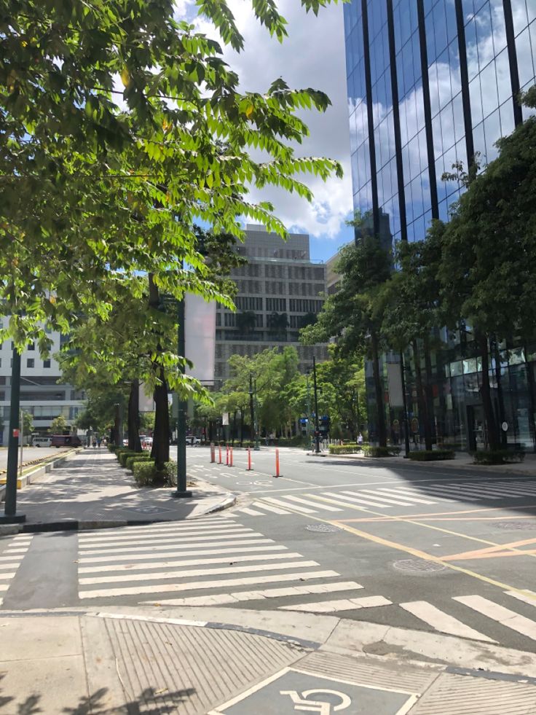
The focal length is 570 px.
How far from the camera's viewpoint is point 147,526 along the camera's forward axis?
12070 mm

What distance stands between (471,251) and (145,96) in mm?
21792

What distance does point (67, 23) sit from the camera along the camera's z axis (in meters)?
3.51

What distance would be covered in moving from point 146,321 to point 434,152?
35.8 metres

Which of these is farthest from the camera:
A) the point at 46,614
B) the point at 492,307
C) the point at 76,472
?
the point at 76,472

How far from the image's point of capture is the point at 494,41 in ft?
99.8

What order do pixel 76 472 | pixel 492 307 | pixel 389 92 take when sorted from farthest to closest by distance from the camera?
pixel 389 92
pixel 76 472
pixel 492 307

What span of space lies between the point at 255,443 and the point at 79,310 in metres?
67.1

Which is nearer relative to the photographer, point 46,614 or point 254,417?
point 46,614

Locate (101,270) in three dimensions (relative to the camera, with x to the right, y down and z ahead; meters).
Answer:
(-1.53, -0.80, 5.24)

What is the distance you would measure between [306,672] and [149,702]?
3.97ft

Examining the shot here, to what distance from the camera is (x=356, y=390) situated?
64812 millimetres

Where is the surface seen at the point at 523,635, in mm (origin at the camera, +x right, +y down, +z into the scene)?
(2332, 2542, 5215)

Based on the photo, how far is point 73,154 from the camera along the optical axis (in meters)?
5.00

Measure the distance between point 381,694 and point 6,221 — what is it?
471cm

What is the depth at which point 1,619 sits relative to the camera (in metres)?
5.62

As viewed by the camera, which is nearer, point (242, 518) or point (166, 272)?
point (166, 272)

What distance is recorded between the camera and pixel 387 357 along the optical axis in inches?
1764

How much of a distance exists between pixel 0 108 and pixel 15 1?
3.47ft

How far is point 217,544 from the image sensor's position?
9.74 meters

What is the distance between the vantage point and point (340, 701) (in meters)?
3.86

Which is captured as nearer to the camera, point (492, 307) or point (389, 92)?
point (492, 307)

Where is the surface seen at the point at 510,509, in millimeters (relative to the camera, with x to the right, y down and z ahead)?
(5425, 3384, 12750)
